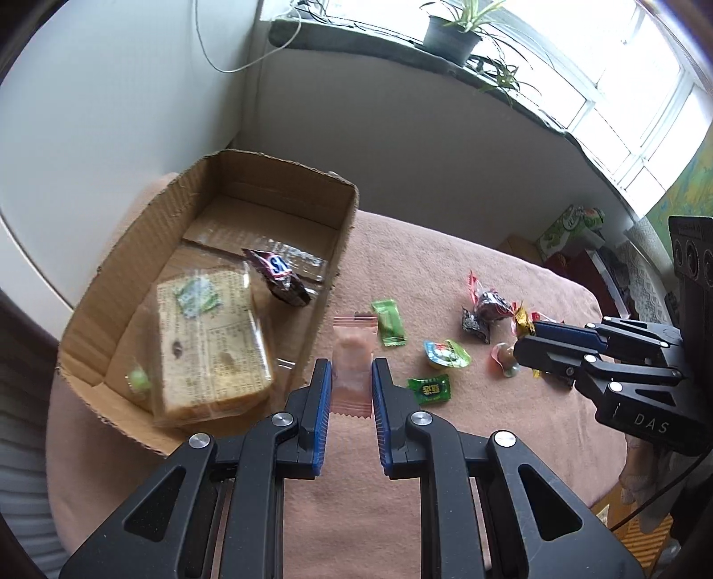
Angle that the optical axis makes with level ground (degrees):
53
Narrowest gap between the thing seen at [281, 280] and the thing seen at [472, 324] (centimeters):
15.6
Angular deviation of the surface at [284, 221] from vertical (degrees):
89
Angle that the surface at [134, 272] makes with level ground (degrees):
80
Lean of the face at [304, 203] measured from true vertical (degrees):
8
